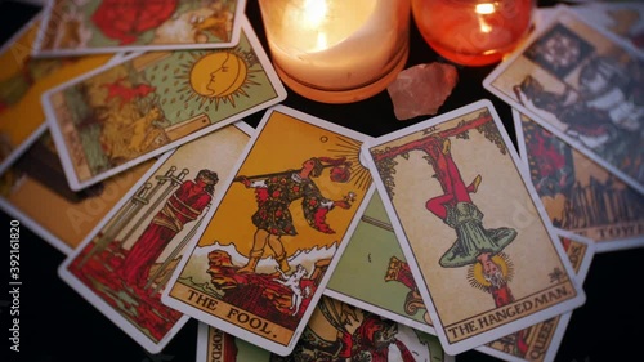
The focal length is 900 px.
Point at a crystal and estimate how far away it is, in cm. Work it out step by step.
Pixel: (421, 89)
Endpoints: (394, 106), (455, 70)
Size in the image = sqrt((455 - 394)**2 + (106 - 70)**2) = 71 px
Real size ~ 3.8 cm
Depth = focal length * real size / size in the image = 900 * 3.8 / 71 = 48.2 cm
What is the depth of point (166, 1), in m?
0.516
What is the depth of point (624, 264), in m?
0.463
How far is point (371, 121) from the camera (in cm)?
48.5
